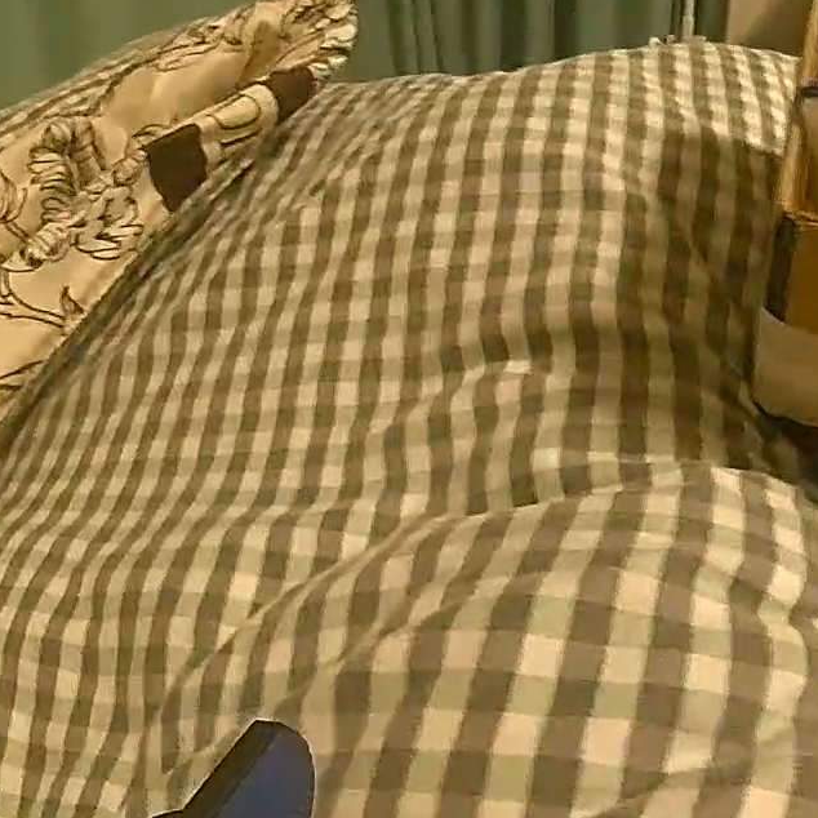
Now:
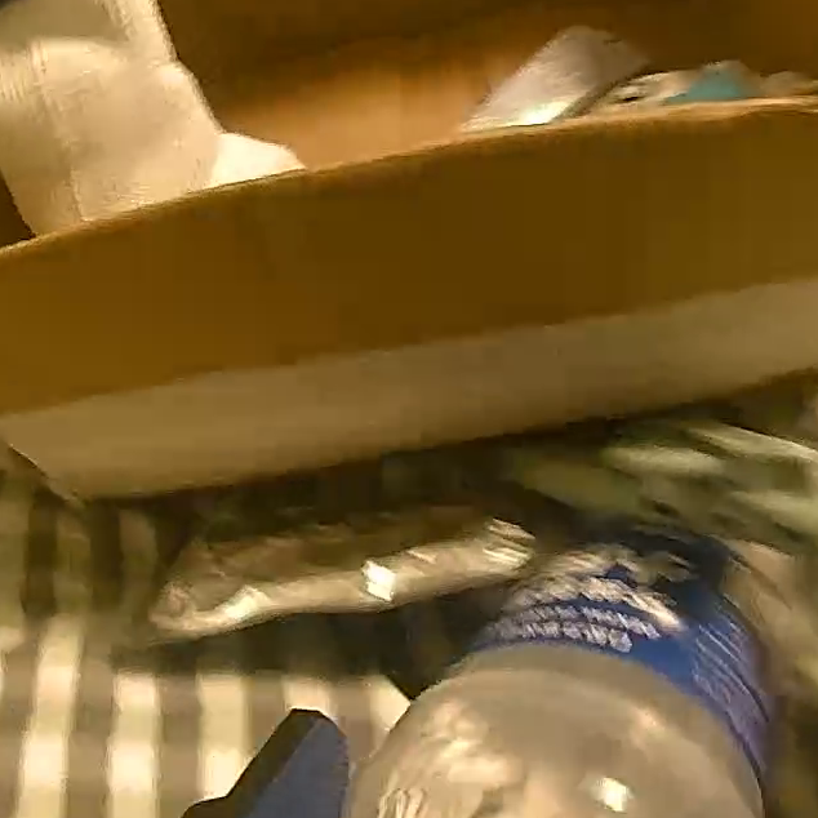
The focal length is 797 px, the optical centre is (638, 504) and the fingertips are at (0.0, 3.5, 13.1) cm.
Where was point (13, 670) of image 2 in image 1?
[746, 484]
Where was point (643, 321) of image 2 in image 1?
out of view
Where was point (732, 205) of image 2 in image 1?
out of view
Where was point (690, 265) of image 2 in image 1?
out of view
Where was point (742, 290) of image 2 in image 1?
out of view
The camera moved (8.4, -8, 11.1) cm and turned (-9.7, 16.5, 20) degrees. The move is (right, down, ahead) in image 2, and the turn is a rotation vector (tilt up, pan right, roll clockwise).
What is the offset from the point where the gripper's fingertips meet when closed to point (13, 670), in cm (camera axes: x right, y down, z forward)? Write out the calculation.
Same point in image 1: (746, 484)
Lens distortion: too large to triangulate
Depth by eye ≈ 12.6 cm
Right of the camera ≈ -13.1 cm
Down from the camera ≈ 3.5 cm
From the fingertips = (right, down, depth) − fingertips = (-13.1, 3.5, 12.6) − (0.0, 3.5, 13.1) = (-13.1, 0.0, -0.5) cm
Between the fingers? no
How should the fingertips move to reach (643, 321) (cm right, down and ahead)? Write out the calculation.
Same point in image 1: out of view, so can't triangulate
Depth by eye ≈ 14.5 cm
Right of the camera = (x − centre x) × depth / focal length = (643 − 638) × 14.5 / 797 = 0.1 cm
Down from the camera = (y − centre y) × depth / focal length = (321 − 504) × 14.5 / 797 = -3.3 cm
From the fingertips = (right, down, depth) − fingertips = (0.1, -3.3, 14.5) − (0.0, 3.5, 13.1) = (0.1, -6.8, 1.4) cm
Between the fingers? no
